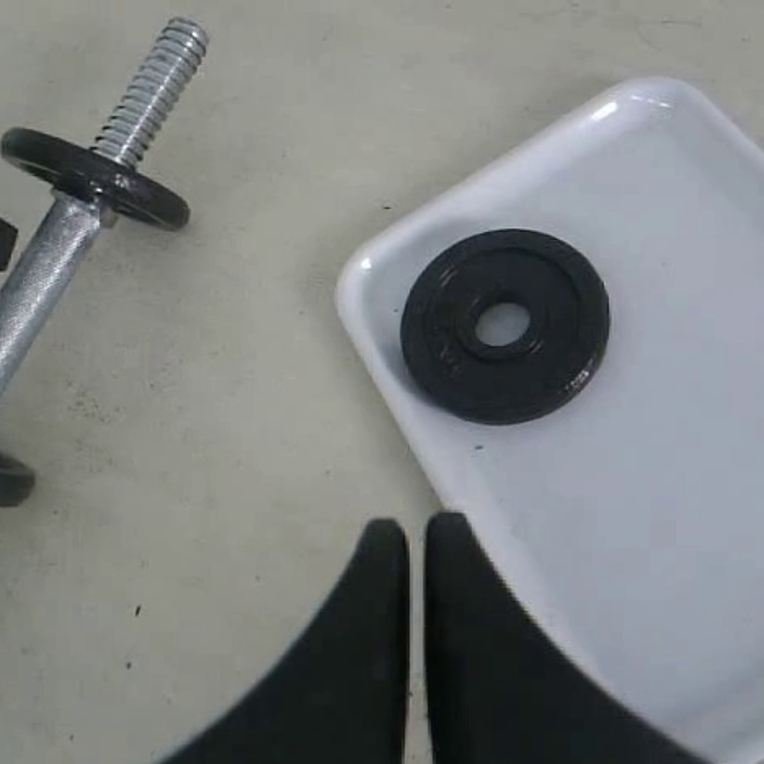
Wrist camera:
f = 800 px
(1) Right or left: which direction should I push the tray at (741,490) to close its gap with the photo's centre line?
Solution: left
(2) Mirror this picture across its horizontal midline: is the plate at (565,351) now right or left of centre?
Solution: right
